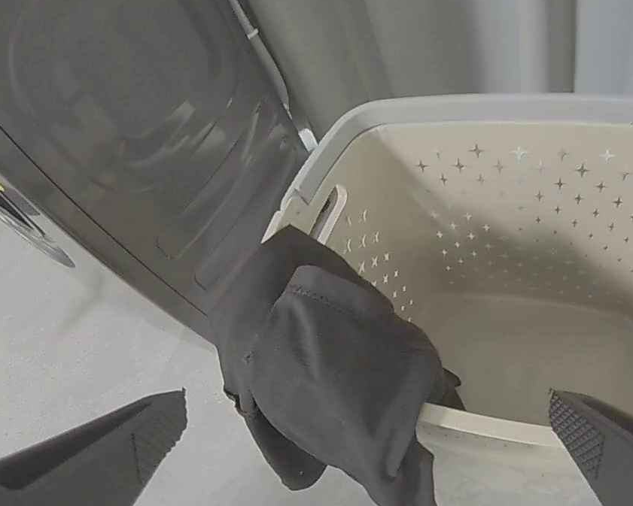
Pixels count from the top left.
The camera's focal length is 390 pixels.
- For this photo, is the spot at [47, 4] or the spot at [443, 395] closer to the camera?
A: the spot at [47, 4]
B: the spot at [443, 395]
- B
- What is the distance between the camera and the spot at [445, 138]?
A: 0.184 meters
B: 0.349 meters
C: 0.664 meters
- B
- Depth of the spot at [461, 116] from the viewer?
A: 0.474 meters
B: 0.324 meters
- B
- Please estimate how far the spot at [443, 395] lies from the spot at [461, 116].
A: 0.147 meters
B: 0.238 meters
- B
- Which has the larger distance to the camera, the spot at [461, 308] or the spot at [627, 313]?
A: the spot at [627, 313]
B: the spot at [461, 308]
- B
- Work out how far the spot at [624, 226] is from the spot at [47, 4].
A: 0.627 meters
B: 1.041 meters
C: 1.730 meters
- A
- Quick one: depth of the spot at [624, 226]?
A: 0.328 meters
B: 0.517 meters
C: 0.208 meters
- A
- How far from the spot at [461, 308] is the spot at [627, 313]?
A: 0.089 meters
B: 0.238 meters
C: 0.146 meters
- B
